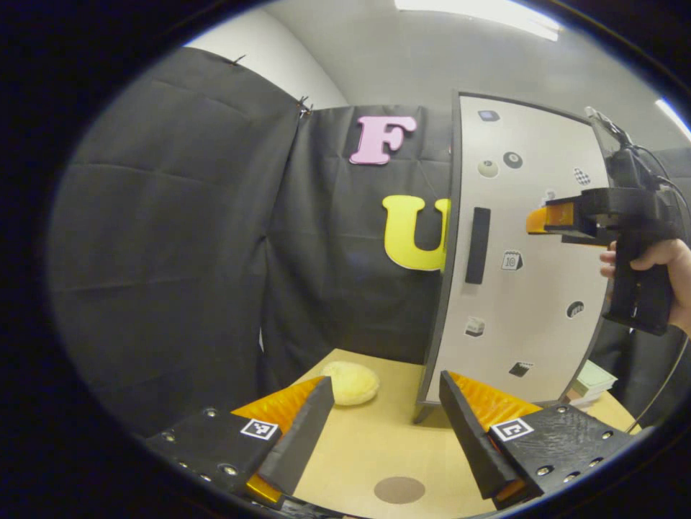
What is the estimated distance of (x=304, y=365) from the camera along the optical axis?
0.986 metres

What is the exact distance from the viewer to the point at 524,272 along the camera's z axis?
1.032ft

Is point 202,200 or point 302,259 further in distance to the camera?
point 302,259

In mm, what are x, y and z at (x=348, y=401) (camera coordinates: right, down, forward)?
(-12, 430, 513)

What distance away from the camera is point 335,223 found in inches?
36.79

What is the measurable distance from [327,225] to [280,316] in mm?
510

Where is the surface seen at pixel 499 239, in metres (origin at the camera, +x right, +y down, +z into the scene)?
(0.264, -0.041, 0.334)

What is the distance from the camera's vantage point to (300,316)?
3.198 feet

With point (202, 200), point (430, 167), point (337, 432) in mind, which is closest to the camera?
point (337, 432)

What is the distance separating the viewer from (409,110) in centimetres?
95.1

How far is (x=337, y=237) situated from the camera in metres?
0.922

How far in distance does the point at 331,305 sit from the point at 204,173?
0.791m

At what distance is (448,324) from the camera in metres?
0.380

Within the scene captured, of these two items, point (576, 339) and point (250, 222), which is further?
point (250, 222)

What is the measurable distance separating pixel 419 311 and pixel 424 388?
0.417 meters

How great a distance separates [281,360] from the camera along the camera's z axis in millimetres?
998

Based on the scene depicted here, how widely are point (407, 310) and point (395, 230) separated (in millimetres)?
344

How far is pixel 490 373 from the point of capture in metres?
0.344

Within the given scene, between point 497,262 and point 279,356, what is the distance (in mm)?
1032

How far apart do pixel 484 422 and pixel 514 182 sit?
0.429 meters

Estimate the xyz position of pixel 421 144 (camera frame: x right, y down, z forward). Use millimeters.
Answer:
(325, -608, 899)

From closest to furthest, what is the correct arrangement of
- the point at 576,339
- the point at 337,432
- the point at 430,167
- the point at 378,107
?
the point at 576,339, the point at 337,432, the point at 430,167, the point at 378,107

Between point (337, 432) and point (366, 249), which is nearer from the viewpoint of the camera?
point (337, 432)
